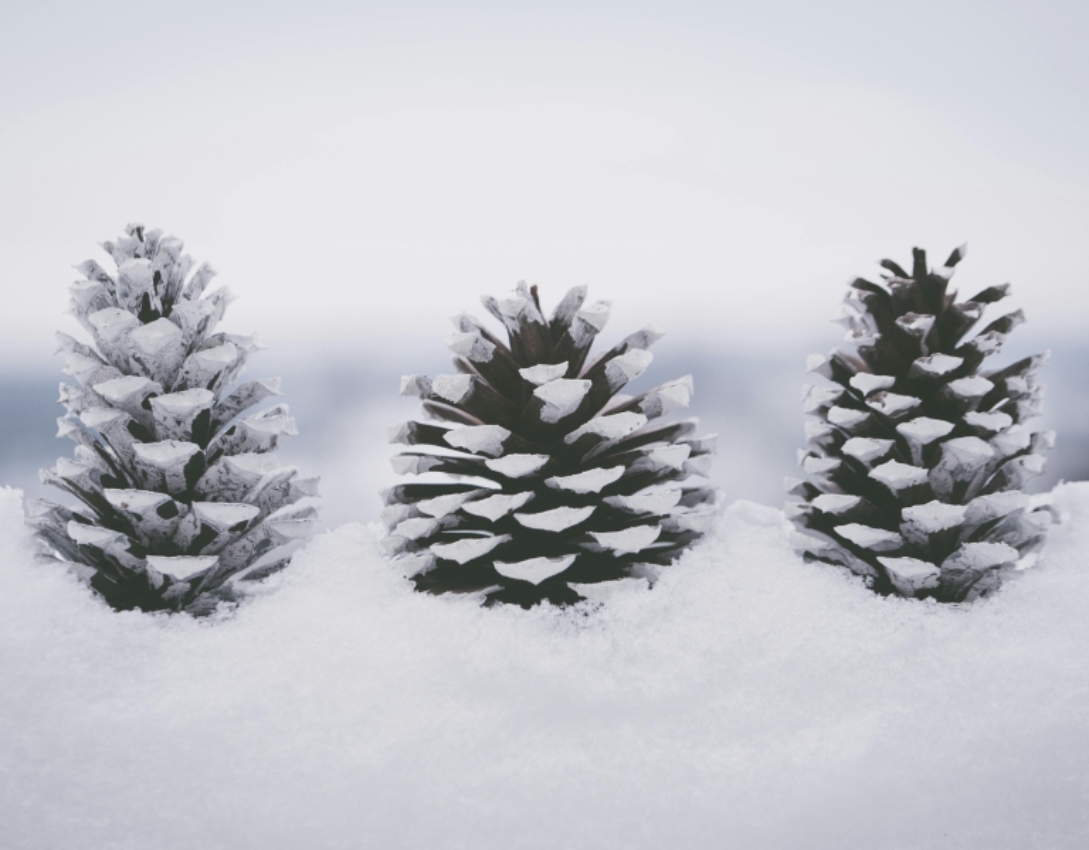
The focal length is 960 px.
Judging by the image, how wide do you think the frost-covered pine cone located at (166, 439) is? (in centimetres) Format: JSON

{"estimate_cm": 5.3}

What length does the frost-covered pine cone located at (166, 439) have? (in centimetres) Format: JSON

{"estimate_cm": 8.0}

